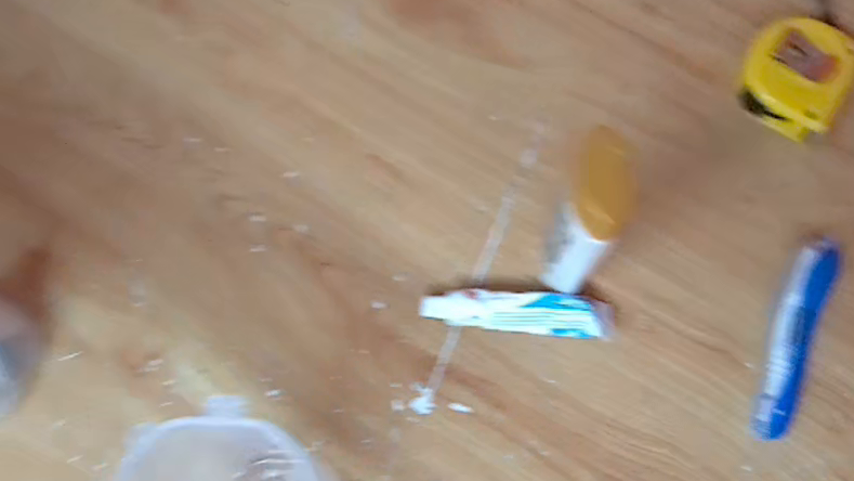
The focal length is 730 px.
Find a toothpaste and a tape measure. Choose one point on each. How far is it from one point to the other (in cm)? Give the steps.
Toothpaste: at (524, 313), depth ≈ 39.3 cm
Tape measure: at (799, 69), depth ≈ 39.8 cm
Offset across the image ≈ 19.6 cm
Depth offset = 39.8 - 39.3 = 0.5 cm
Distance = sqrt(offset across the image^2 + depth offset^2) = sqrt(19.6^2 + 0.5^2) = 19.6 cm
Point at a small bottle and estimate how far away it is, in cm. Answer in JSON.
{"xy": [596, 209], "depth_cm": 29.6}
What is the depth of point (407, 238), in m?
0.42
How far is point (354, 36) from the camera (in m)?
0.45
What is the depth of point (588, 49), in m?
0.44
